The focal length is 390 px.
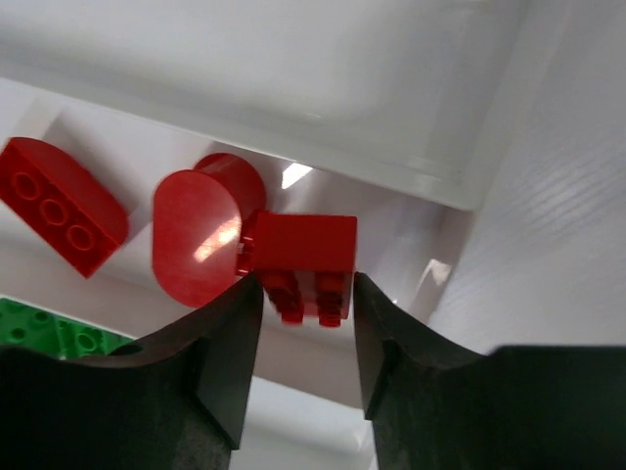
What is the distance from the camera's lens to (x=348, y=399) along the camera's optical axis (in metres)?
0.178

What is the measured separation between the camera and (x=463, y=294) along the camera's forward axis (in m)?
0.183

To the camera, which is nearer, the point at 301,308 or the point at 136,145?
the point at 301,308

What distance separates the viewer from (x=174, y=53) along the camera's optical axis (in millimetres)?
159

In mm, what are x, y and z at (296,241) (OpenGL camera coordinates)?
(-8, -3, -121)

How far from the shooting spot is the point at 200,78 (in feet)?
0.530

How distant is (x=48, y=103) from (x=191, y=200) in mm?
96

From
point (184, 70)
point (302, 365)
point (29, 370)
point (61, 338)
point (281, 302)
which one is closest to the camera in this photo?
point (29, 370)

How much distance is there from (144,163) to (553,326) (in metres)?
0.210

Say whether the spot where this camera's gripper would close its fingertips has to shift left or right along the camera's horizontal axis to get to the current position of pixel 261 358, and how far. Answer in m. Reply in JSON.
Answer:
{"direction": "left", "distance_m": 0.023}

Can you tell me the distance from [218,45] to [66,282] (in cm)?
14.7

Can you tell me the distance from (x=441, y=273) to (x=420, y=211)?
0.029m

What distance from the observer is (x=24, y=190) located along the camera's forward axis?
0.571ft

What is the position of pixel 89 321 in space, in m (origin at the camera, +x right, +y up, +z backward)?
(-0.112, -0.043, -0.183)

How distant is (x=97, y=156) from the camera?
0.606 ft

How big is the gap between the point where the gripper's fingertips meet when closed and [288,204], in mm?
44

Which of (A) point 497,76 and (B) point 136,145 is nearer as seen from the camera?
(A) point 497,76

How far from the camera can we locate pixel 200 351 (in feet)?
0.249

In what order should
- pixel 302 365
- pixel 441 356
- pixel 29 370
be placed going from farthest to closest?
pixel 302 365 > pixel 441 356 > pixel 29 370

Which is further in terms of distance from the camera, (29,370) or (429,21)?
(429,21)

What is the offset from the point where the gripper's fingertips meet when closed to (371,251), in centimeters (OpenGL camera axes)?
(2.9, 1.0, -3.1)

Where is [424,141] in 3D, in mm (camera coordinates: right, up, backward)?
(41, 37, -155)

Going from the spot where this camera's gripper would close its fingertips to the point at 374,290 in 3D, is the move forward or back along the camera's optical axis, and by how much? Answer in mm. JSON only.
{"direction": "back", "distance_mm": 27}

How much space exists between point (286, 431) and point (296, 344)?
0.080 metres

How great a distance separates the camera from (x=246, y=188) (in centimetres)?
16.0

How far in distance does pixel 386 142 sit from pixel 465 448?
0.134 metres

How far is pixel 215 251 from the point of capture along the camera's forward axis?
6.19 inches
